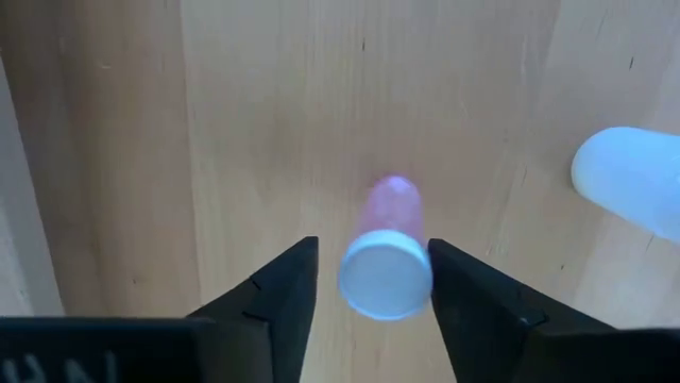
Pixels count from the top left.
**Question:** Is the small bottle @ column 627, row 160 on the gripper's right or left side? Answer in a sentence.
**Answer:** The side of the gripper that the small bottle @ column 627, row 160 is on is the right.

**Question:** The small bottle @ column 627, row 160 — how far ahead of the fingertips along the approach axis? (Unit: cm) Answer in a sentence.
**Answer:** In the pointing direction, the distance still to close between the jaws and the small bottle @ column 627, row 160 is 2.1cm.

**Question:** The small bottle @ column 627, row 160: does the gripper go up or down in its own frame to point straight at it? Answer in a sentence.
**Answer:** For pointing at the small bottle @ column 627, row 160, the required vertical shift in the gripper's frame is up.

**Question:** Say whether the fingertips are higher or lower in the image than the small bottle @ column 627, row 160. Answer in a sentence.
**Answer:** In the image, the fingertips appear lower than the small bottle @ column 627, row 160.

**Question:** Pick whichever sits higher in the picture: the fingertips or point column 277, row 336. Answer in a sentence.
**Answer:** The fingertips are higher in the picture.

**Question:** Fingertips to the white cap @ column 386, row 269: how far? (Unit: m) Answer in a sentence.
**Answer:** The gap from the gripper tips to the white cap @ column 386, row 269 is around 0.021m.

